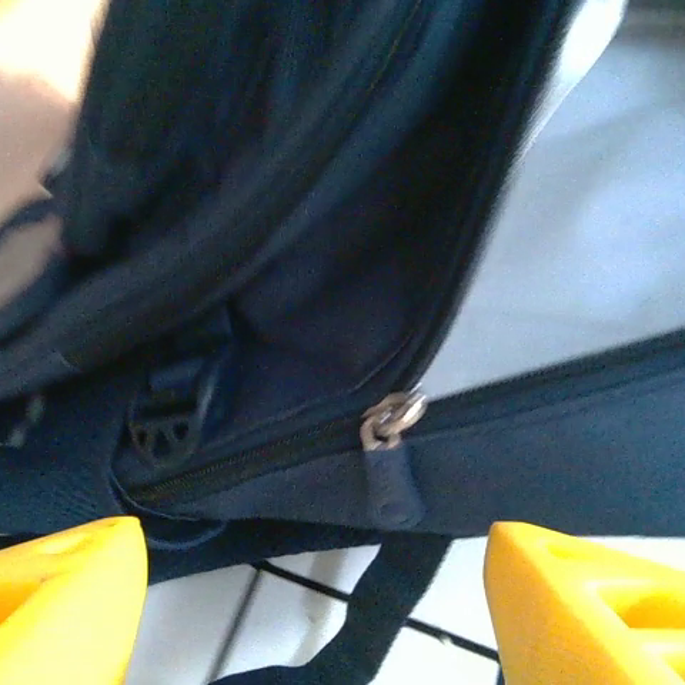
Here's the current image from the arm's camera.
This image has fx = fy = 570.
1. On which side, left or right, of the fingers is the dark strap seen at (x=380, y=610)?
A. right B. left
A
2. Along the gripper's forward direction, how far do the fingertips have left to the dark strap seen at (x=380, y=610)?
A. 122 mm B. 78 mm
B
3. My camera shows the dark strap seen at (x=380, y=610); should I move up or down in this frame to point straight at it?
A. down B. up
A
